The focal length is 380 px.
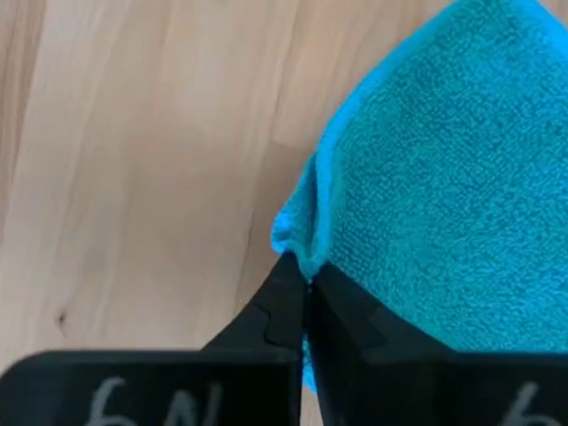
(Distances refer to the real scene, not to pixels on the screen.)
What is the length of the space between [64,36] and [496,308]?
7.47 inches

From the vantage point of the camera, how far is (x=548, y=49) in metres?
0.14

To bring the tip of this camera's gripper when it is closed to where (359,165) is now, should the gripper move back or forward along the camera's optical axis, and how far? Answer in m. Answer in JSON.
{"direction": "forward", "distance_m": 0.028}

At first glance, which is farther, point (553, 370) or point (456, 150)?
point (456, 150)

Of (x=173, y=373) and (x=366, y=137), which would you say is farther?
(x=366, y=137)

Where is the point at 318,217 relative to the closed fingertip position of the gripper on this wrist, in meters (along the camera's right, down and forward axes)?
(0.005, -0.017, 0.015)

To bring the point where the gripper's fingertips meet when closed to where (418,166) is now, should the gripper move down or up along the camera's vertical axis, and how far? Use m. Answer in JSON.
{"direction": "up", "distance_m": 0.036}

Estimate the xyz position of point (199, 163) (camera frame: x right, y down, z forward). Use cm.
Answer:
(-3.2, -1.8, 14.2)

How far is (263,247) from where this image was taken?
5.66 inches

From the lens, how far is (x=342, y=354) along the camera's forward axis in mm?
68

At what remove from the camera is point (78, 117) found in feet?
0.46

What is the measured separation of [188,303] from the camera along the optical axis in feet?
0.47

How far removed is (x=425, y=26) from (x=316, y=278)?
105mm

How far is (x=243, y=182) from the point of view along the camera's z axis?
0.469ft

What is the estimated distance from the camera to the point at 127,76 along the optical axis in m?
0.14

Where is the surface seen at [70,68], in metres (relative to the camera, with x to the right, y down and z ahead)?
(-0.081, -0.055, 0.140)

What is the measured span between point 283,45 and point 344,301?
0.340ft

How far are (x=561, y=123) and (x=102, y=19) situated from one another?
0.17 metres

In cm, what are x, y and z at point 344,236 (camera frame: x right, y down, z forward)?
(2.2, 0.8, 13.7)

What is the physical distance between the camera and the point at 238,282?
14.4 centimetres

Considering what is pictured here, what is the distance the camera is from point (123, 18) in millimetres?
140

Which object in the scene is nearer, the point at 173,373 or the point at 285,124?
the point at 173,373

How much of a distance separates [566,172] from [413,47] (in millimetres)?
72

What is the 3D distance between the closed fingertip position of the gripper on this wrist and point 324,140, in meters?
0.05

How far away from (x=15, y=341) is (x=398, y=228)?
151 millimetres
